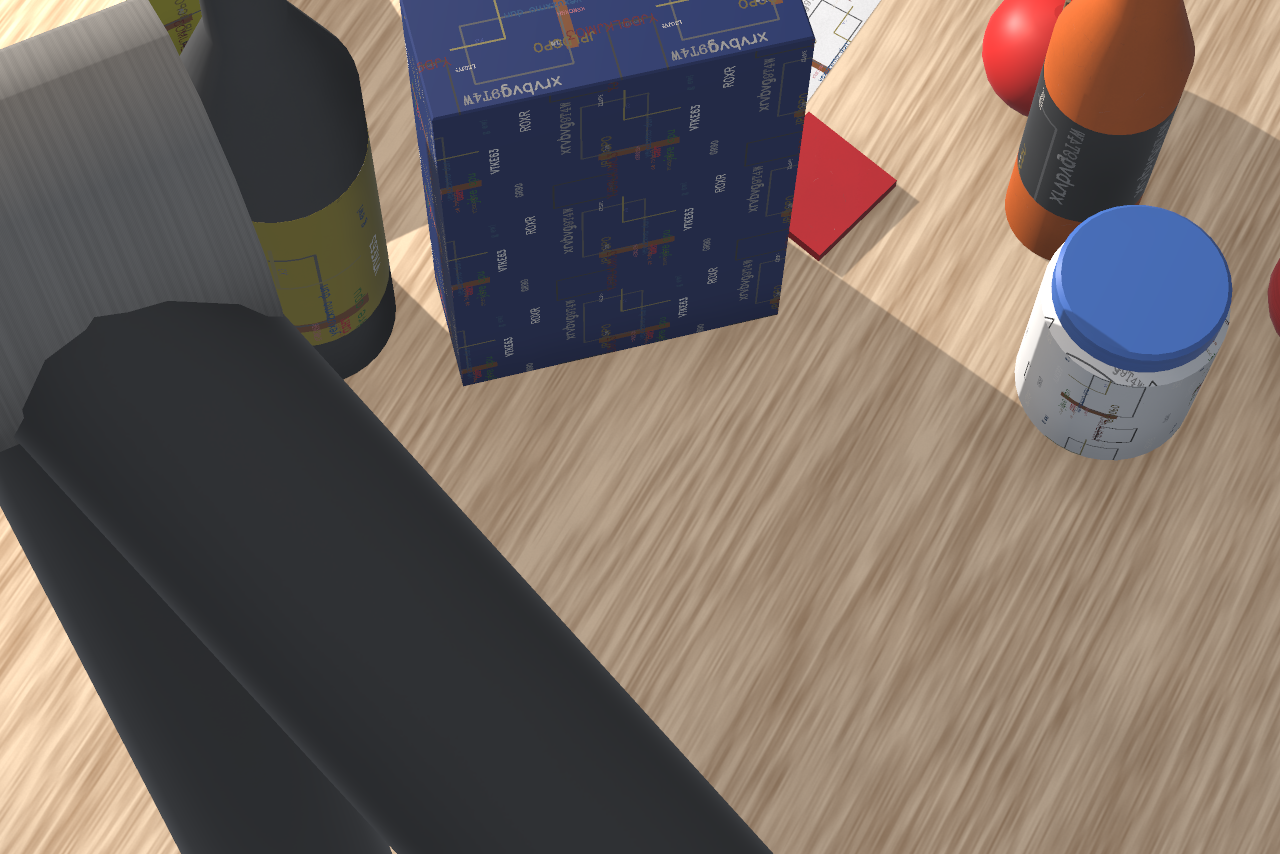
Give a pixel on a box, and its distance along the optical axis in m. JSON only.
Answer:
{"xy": [604, 168], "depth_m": 0.997}

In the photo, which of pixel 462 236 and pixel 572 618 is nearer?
pixel 462 236

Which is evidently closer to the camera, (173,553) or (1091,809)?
(173,553)

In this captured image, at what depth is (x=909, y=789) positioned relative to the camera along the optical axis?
1064 millimetres

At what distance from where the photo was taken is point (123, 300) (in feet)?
1.530

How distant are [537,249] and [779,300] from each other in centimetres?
14.8

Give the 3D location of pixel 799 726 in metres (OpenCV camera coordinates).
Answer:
(0.068, 0.128, 1.075)

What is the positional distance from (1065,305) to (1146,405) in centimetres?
6.1

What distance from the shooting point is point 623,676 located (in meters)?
1.084

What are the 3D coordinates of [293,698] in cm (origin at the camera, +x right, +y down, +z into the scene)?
(-6.6, 5.1, 47.7)

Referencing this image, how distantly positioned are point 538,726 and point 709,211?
596mm

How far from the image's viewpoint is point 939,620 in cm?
109.6

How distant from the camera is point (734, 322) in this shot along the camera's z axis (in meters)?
1.153

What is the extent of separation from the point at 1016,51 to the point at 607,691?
2.387ft

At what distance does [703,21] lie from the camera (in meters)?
0.952

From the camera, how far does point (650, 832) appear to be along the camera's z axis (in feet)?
1.568

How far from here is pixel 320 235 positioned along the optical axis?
1023 mm
